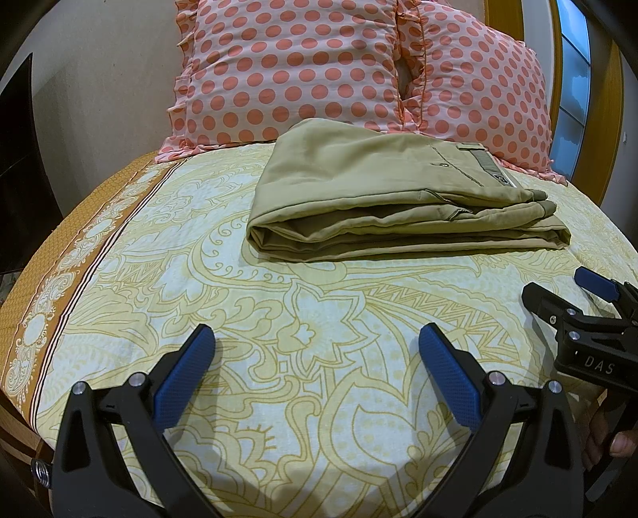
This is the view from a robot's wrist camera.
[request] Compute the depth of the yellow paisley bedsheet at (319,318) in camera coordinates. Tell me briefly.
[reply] 5.0 inches.
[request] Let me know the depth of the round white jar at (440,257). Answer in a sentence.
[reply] I don't see the round white jar anywhere in the frame.
